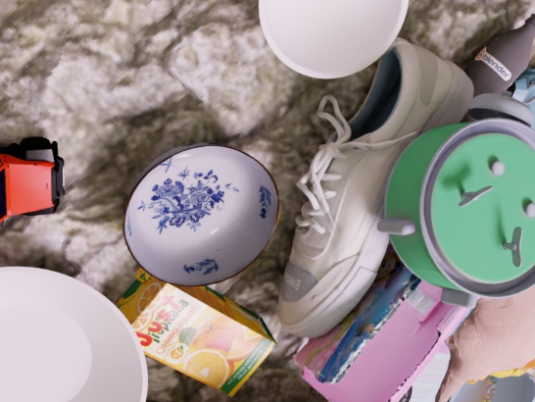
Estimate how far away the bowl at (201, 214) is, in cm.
65.8
